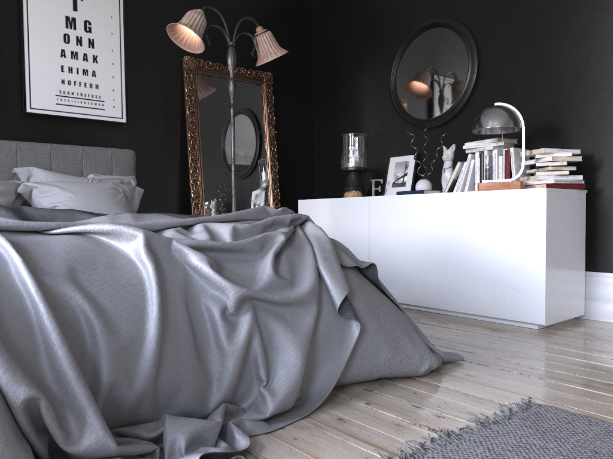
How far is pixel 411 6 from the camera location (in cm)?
475

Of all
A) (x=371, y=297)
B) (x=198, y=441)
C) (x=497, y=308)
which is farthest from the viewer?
(x=497, y=308)

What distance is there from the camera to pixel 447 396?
2116 millimetres

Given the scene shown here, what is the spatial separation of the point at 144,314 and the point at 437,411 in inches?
43.5

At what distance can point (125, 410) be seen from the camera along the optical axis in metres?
1.62

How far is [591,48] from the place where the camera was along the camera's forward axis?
3593 mm

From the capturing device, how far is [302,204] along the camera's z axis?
5.00 metres

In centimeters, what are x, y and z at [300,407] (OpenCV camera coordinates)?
(-2, 63, 199)

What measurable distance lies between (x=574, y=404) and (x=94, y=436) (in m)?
1.70

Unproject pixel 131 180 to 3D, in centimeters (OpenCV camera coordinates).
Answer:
(-143, -49, 435)

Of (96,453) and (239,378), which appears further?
(239,378)

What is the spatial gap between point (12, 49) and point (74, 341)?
10.8 ft

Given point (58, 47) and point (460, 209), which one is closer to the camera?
point (460, 209)

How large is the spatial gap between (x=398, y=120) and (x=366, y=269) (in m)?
2.75

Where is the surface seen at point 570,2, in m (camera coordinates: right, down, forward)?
(1.84, -1.65, 3.69)

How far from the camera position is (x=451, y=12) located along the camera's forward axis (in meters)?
4.43

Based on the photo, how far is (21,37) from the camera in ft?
12.9

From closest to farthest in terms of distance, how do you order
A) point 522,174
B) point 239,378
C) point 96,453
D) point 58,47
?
point 96,453
point 239,378
point 522,174
point 58,47

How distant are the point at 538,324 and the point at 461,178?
1.23 metres

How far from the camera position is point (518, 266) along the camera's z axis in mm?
3360

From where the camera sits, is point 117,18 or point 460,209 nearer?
point 460,209

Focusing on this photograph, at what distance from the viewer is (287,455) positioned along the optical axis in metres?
1.61

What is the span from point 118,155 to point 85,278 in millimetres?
2858
